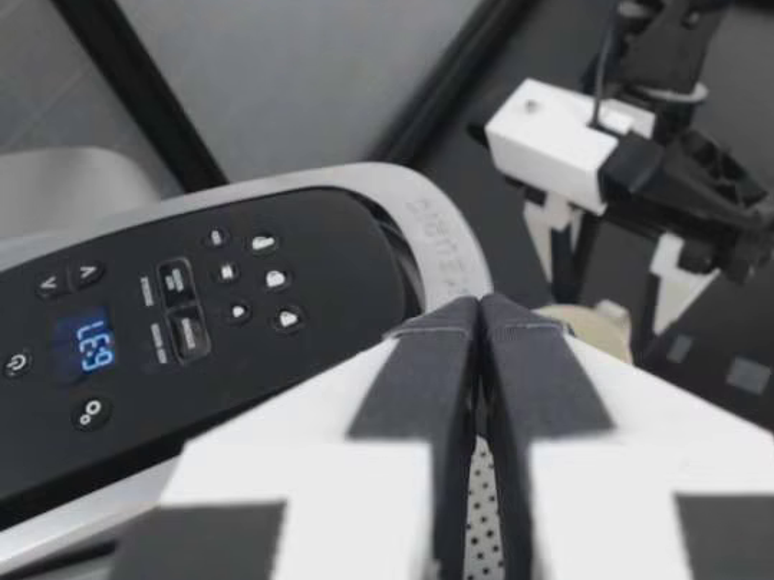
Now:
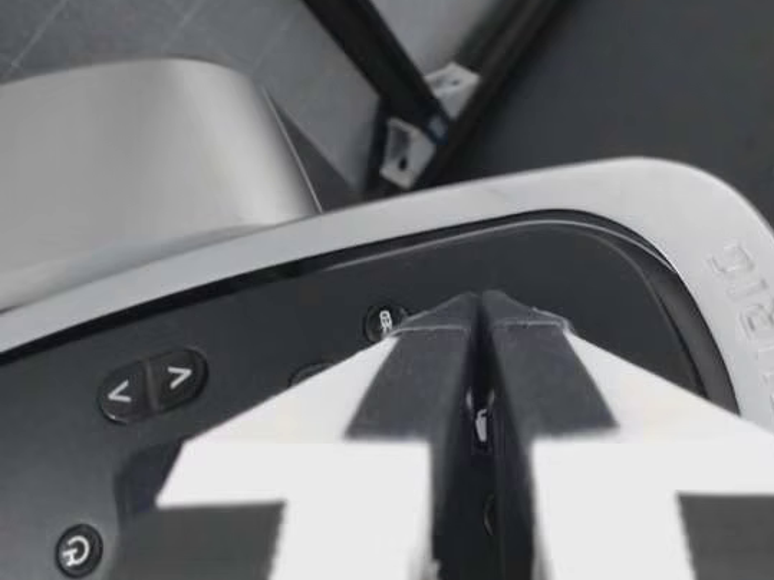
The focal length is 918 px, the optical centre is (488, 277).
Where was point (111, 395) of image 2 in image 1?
[43, 285]
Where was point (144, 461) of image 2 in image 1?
[62, 315]
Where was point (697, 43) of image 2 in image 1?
[474, 227]
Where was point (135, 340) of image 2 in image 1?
[60, 258]
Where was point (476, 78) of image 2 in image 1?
hidden
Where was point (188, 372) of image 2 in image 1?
[93, 269]
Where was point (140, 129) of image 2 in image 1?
[61, 183]
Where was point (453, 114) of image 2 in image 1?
hidden
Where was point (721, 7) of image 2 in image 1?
[491, 203]
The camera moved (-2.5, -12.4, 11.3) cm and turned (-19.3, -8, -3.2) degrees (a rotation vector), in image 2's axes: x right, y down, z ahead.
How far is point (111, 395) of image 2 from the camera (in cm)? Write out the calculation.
Match in image 1: (43, 285)
Lens distortion: small
Corrected for the turn = (43, 285) rotated by (19.3, 8, 3.2) degrees = (181, -49)
Disparity in y = -49 - 395 = -444 px
Pixels from centre = -49 - 277 = -326 px
Depth = (focal length * move down - pixels from centre * move ahead) / disparity = (918 * (-12.4) - (-326) * 11.3) / (-444) = (-11383.2 - (-3683.8)) / (-444) = -7699.4 / (-444) = 17.3 cm
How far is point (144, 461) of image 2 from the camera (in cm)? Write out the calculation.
Match in image 1: (62, 315)
Lens distortion: small
Corrected for the turn = (62, 315) rotated by (19.3, 8, 3.2) degrees = (201, -17)
Disparity in y = -17 - 461 = -478 px
Pixels from centre = -17 - 277 = -294 px
Depth = (focal length * move down - pixels from centre * move ahead) / disparity = (918 * (-12.4) - (-294) * 11.3) / (-478) = (-11383.2 - (-3322.2)) / (-478) = -8061 / (-478) = 16.9 cm
